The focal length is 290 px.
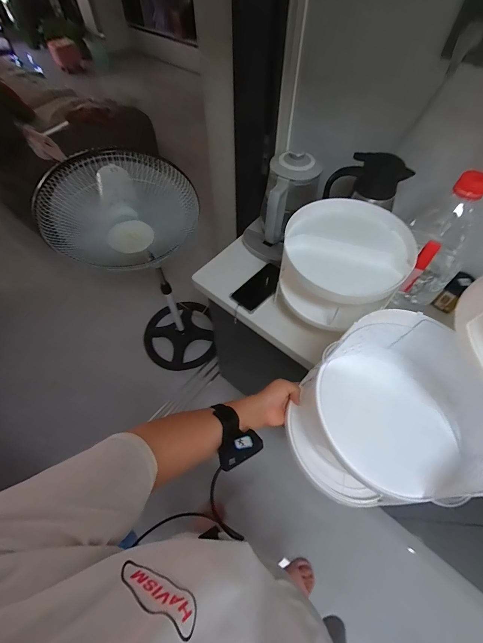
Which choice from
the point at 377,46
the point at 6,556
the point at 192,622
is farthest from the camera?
the point at 377,46

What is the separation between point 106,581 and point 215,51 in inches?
40.53

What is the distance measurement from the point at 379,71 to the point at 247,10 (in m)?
0.302

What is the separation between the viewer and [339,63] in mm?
640

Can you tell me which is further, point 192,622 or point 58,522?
point 58,522

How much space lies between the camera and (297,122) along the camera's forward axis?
0.735 meters

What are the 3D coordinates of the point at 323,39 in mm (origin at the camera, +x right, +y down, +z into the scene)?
(173, -594, 615)

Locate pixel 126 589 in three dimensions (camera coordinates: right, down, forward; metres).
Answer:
(-0.085, 0.198, 0.216)

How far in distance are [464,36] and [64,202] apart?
0.831 meters

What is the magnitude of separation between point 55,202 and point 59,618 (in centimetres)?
78.9

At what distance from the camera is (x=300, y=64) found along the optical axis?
64.5 centimetres

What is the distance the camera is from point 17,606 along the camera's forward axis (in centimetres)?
16.8

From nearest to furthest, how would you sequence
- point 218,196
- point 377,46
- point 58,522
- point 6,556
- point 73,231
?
point 6,556 < point 58,522 < point 377,46 < point 73,231 < point 218,196

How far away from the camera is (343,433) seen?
0.442 metres

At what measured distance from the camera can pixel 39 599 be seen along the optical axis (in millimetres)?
176

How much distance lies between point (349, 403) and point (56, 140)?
7.156 ft

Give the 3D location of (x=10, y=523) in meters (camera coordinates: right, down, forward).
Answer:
(-0.163, 0.142, 0.206)

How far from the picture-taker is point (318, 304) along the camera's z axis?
1.999 feet

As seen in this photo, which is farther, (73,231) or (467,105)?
(73,231)

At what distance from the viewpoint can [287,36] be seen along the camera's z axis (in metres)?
0.599

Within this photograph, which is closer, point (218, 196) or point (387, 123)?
point (387, 123)

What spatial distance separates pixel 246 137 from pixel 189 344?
105.0cm

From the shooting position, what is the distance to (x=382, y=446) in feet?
1.401
